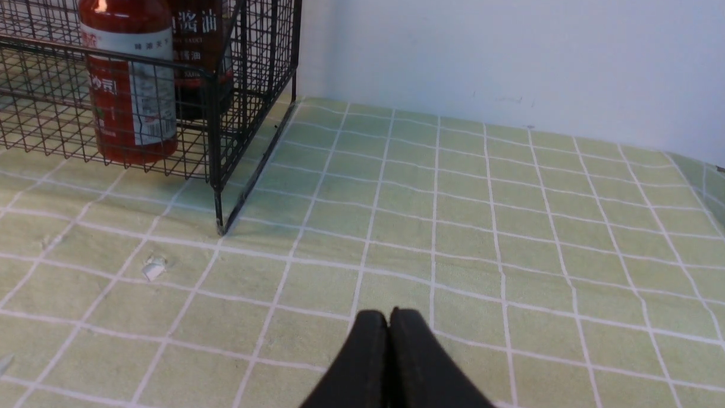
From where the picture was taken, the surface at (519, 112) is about 58 centimetres away.
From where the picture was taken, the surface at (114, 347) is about 30 centimetres away.
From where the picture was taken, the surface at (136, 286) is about 34 centimetres away.
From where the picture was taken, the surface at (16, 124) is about 47 centimetres away.
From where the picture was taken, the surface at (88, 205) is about 39 centimetres away.
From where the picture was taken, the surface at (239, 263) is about 36 centimetres away.
